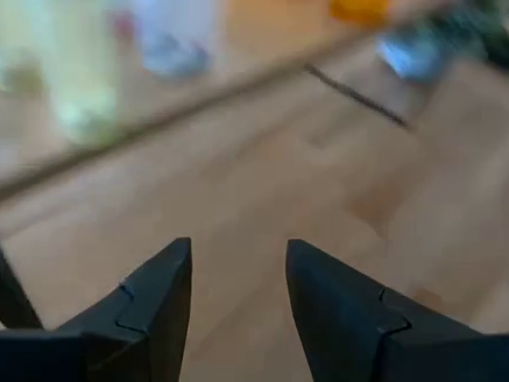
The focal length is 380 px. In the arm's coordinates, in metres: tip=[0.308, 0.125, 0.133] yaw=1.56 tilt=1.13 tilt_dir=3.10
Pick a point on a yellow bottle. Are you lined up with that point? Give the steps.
Yellow bottle: at (350, 4)
Spot straight below the gripper: below the image
Gap right in the image ≈ 0.076 m
Gap up in the image ≈ 0.184 m
Image right, in the arm's axes = (cos(yaw), sin(yaw)) = (cos(1.56), sin(1.56)) = (0.011, 1.000)
Image up, in the arm's axes = (-sin(yaw), cos(yaw)) = (-1.000, 0.011)
Move = gap right × image right + gap up × image up = 0.076 × (0.011, 1.000) + 0.184 × (-1.000, 0.011) = (-0.183, 0.078) m
New position = tip + move = (0.308, 0.125) + (-0.183, 0.078) = (0.125, 0.203) m
Distance to move = √((-0.183)² + 0.078²) = 0.199 m
Lined up (within 0.02 m)? 0.199 ≥ 0.02, so no
